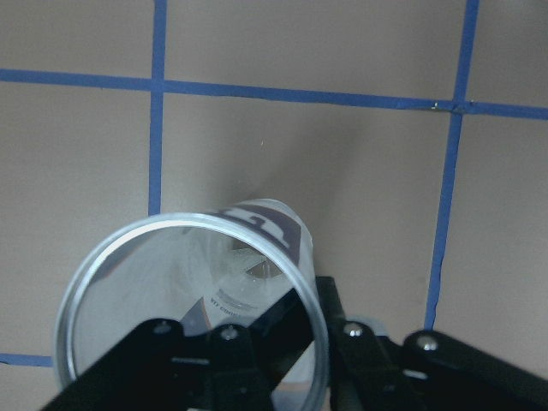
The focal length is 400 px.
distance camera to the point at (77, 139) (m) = 0.320
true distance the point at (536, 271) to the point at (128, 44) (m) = 0.387
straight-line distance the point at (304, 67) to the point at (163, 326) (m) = 0.257
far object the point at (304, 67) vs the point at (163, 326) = point at (304, 67)
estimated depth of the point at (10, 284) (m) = 0.333
